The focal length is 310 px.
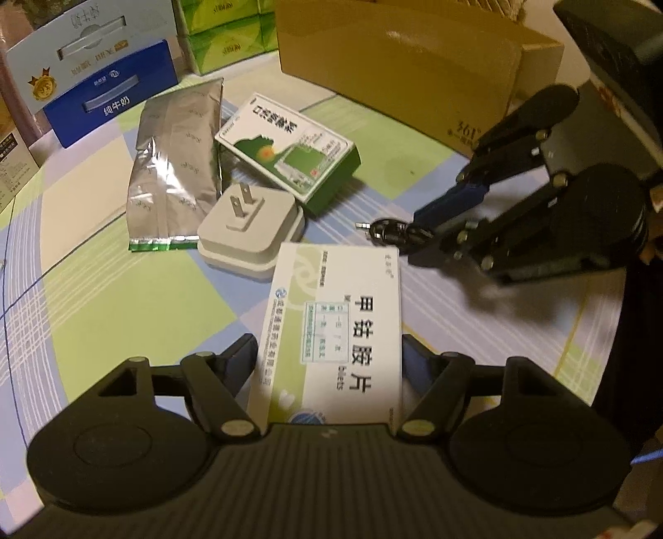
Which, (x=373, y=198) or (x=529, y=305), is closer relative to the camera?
(x=529, y=305)

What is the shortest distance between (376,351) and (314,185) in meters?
0.115

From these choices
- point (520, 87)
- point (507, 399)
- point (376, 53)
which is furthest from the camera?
point (376, 53)

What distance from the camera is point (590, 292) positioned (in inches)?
7.39

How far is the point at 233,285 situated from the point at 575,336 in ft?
0.830

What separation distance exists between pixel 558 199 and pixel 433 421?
0.372 ft

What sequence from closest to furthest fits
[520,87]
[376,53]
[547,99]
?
1. [547,99]
2. [520,87]
3. [376,53]

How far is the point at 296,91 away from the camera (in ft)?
1.204

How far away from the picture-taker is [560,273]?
0.355 ft

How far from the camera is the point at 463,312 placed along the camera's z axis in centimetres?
18.7

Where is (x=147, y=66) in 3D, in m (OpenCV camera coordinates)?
(-0.289, -0.314, 0.352)

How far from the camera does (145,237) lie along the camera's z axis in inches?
8.47

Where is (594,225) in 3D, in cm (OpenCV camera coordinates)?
(10.5, -1.6, 8.8)

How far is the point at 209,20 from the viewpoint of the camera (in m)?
0.361

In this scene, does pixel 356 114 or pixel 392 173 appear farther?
pixel 356 114

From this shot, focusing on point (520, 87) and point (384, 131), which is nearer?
point (520, 87)

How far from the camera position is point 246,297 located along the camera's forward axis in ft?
0.655

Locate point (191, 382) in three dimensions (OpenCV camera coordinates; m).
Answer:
(-0.039, 0.033, 0.076)

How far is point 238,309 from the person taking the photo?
19.5 centimetres

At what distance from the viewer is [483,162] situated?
156 mm

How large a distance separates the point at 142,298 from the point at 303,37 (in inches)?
12.15

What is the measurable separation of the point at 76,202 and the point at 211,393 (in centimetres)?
35.2

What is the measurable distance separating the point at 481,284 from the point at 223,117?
33.9cm
